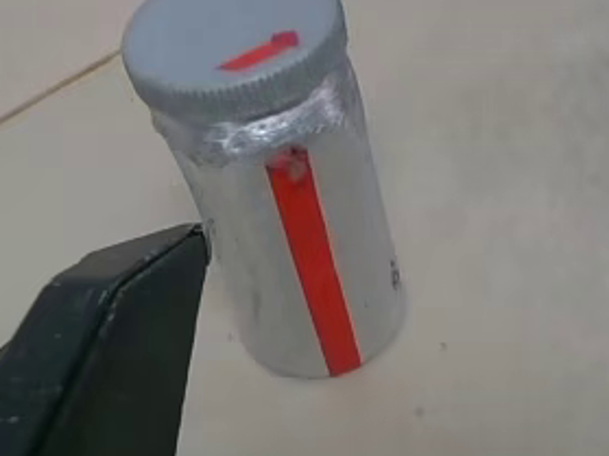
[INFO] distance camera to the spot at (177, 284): 9.5cm.
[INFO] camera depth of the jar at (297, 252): 21.2cm.
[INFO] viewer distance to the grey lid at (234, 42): 18.8cm.
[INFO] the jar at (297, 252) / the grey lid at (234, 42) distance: 5.4cm.
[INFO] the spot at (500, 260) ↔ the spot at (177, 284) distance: 18.1cm.
